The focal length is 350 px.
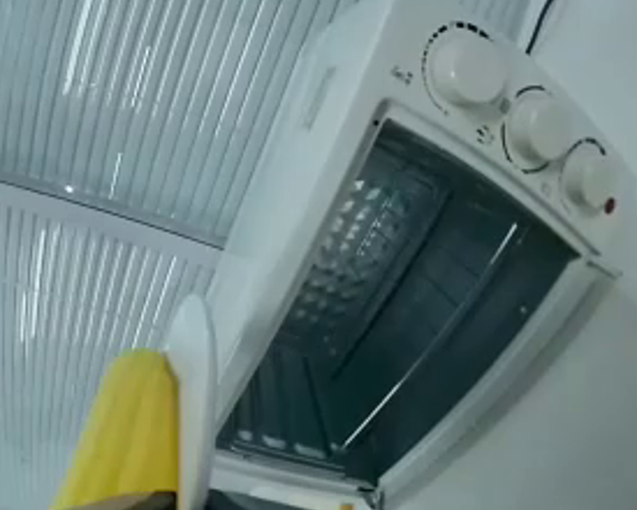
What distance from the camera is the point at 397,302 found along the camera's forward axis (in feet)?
1.661

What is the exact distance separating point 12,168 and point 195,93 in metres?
0.280

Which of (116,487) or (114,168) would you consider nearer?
(116,487)

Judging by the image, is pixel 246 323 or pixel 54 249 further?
pixel 54 249

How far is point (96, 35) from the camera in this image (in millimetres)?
352

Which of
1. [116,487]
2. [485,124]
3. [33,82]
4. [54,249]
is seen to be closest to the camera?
[116,487]

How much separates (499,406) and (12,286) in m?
0.664

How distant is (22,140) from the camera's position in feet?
1.177

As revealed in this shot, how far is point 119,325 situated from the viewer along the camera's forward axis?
48.5cm

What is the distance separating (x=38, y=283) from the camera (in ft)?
1.384

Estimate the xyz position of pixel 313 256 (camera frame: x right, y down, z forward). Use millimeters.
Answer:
(-3, 1, 218)

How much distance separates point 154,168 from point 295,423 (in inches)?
15.78

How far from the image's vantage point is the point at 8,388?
0.458 metres

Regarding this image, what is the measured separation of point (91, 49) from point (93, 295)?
35.4 centimetres

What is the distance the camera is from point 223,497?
0.080 meters

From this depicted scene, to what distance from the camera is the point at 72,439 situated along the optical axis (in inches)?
21.11

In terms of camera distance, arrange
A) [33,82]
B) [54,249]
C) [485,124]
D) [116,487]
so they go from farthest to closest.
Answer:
1. [54,249]
2. [33,82]
3. [485,124]
4. [116,487]

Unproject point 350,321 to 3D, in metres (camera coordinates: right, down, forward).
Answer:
(0.051, 0.099, 0.547)

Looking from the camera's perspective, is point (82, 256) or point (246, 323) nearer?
point (246, 323)

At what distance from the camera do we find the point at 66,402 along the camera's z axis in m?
0.503

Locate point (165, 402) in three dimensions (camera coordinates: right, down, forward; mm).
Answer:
(-55, 55, 114)

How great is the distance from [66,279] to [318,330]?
40.3cm

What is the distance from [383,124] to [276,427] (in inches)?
15.18
